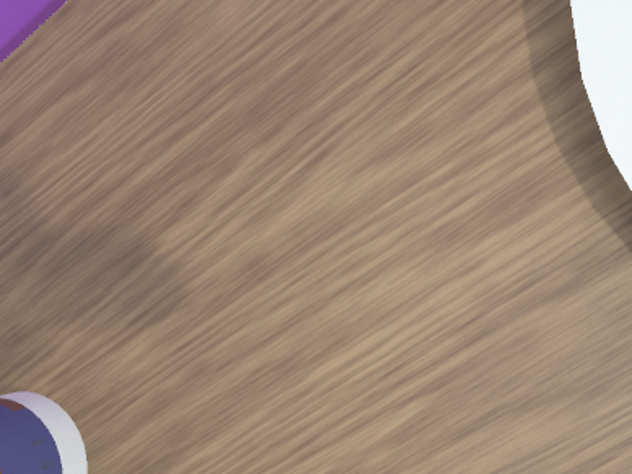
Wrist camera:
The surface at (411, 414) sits 21.6 cm from the camera.
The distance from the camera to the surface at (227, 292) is 23.8 cm.
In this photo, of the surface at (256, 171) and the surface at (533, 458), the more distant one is the surface at (256, 171).
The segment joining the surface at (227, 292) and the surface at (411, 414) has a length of 7.9 cm.
